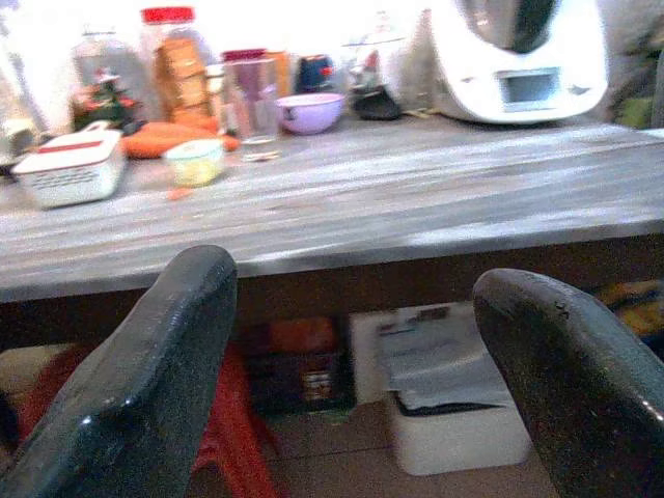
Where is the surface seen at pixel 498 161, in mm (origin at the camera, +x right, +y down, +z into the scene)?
(219, -116, 567)

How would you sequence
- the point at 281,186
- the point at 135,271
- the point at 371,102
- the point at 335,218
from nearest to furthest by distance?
the point at 135,271
the point at 335,218
the point at 281,186
the point at 371,102

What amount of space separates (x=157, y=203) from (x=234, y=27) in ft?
1.85

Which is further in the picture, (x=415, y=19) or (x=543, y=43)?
(x=415, y=19)

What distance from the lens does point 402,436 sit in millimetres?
852

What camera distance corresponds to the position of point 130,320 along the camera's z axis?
2.69 inches

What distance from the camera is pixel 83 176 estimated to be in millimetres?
509

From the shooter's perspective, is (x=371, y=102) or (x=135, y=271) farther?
(x=371, y=102)

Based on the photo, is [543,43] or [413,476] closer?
[543,43]

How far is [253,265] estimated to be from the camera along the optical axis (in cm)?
36.5

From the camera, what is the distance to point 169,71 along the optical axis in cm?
80.9

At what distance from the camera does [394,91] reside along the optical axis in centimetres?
90.2

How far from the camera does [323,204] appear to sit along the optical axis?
1.524ft

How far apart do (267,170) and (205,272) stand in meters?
0.54

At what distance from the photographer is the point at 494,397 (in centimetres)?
81.4

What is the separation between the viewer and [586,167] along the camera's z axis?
0.52 meters

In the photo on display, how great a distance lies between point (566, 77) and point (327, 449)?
90.7 cm

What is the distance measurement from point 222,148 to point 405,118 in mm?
435

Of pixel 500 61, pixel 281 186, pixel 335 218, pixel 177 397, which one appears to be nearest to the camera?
pixel 177 397

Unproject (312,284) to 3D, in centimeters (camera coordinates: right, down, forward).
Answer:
(-2.1, 3.4, 38.5)

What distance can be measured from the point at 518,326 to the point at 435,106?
0.83 metres

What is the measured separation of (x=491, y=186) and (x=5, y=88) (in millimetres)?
951

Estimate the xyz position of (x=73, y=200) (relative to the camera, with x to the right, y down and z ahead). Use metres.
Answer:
(-0.325, -0.058, 0.520)
